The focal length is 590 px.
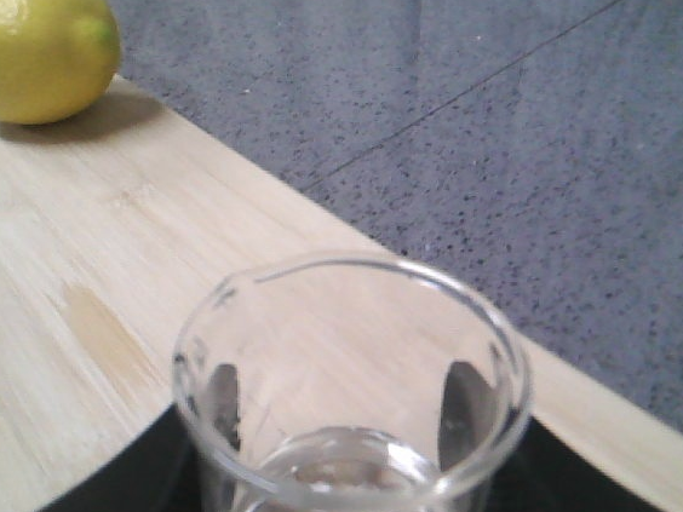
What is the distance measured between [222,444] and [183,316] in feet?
0.327

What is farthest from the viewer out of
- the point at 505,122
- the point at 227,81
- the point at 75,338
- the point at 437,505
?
the point at 227,81

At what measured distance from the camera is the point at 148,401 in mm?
156

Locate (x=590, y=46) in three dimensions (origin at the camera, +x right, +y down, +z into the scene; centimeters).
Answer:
(14.5, -12.2, 34.5)

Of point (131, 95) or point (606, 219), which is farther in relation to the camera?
point (131, 95)

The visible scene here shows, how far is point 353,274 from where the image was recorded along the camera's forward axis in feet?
0.346

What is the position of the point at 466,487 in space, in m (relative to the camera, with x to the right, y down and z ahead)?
(0.017, 0.032, 0.083)

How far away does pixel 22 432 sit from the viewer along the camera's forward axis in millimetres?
151

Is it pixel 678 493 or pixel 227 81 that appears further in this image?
pixel 227 81

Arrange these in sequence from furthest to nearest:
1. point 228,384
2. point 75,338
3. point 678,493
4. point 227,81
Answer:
1. point 227,81
2. point 75,338
3. point 678,493
4. point 228,384

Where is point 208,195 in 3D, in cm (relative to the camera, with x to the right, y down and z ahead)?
(-5.0, -2.3, 22.4)

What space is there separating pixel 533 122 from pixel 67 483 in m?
0.242

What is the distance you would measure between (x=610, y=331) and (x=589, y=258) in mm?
34

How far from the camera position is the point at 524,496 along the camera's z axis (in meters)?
0.077

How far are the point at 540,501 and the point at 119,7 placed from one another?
0.480m

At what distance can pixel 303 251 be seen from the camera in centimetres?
19.6

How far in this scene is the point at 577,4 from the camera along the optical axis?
39.5cm

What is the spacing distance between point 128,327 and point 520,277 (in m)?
0.129

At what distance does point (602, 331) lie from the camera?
7.33 inches

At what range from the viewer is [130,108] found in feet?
0.930

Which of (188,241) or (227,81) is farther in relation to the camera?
(227,81)

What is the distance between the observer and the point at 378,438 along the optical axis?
0.128 metres

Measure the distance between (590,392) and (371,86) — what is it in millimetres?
224
